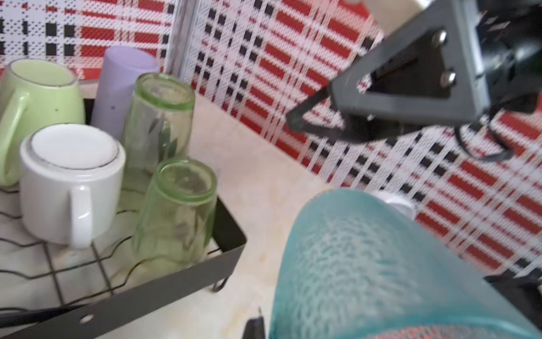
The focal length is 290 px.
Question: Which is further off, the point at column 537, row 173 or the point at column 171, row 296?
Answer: point at column 537, row 173

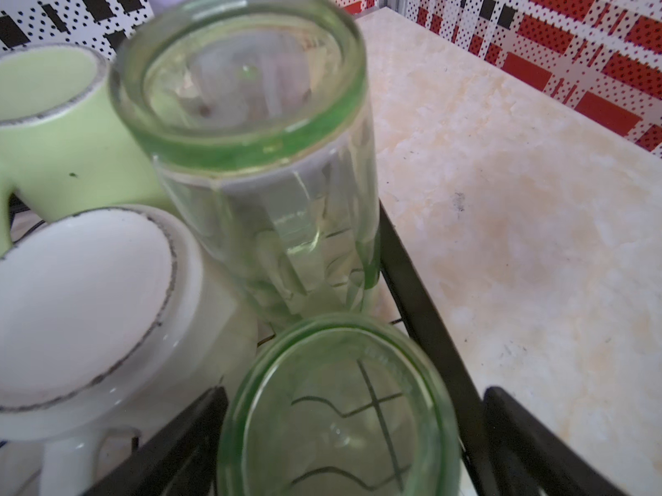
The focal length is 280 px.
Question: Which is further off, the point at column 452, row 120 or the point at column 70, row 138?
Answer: point at column 452, row 120

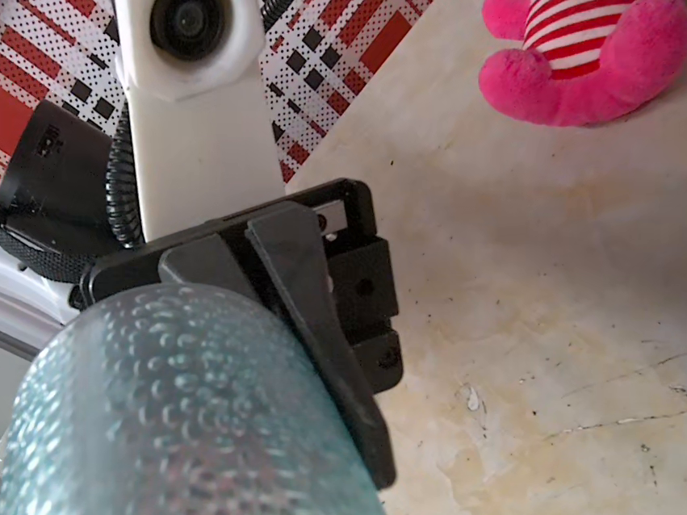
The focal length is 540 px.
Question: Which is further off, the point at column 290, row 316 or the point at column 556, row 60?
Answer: point at column 556, row 60

